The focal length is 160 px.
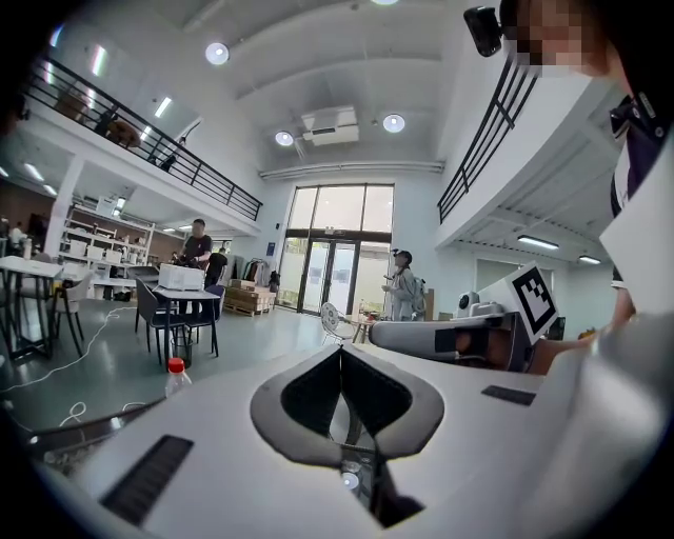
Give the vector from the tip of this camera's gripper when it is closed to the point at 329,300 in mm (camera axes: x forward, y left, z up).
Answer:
(4308, 271, -856)

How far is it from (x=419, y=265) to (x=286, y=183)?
505.3 centimetres

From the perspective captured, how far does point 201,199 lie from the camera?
2917 mm

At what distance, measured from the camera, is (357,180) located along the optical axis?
15.058 ft

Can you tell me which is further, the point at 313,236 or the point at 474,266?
the point at 313,236

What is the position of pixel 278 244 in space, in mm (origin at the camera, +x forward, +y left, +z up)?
(4775, 1869, 736)

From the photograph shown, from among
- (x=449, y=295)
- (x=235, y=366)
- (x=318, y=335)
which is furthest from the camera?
(x=449, y=295)

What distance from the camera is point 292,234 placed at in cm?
499.1

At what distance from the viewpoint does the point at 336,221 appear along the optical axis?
4707 millimetres

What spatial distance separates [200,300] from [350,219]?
415.3 centimetres

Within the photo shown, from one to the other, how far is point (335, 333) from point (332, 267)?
2.839 metres

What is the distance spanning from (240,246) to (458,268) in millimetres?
6797

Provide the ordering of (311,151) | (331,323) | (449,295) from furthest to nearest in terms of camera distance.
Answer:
(311,151)
(449,295)
(331,323)

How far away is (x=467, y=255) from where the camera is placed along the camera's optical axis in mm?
3468

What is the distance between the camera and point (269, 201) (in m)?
5.169

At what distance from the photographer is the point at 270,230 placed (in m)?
4.952

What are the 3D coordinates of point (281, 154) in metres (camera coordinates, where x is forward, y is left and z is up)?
(4.955, 2.085, 4.204)

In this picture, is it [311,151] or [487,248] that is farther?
[311,151]

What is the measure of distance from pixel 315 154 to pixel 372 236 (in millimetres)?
3409

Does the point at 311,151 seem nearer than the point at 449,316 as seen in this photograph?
No

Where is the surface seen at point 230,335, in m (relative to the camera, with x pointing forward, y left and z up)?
(2.119, 1.701, -1.056)

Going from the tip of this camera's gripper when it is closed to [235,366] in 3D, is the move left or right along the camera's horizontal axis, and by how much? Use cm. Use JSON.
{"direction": "left", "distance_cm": 112.0}

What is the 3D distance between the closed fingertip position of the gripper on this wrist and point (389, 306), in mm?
3959

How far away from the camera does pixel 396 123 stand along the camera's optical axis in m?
2.776

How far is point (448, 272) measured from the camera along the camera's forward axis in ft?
11.636

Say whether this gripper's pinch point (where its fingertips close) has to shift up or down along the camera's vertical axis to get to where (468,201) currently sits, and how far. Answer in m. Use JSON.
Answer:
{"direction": "up", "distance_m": 1.151}

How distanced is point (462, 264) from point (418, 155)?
10.876 ft
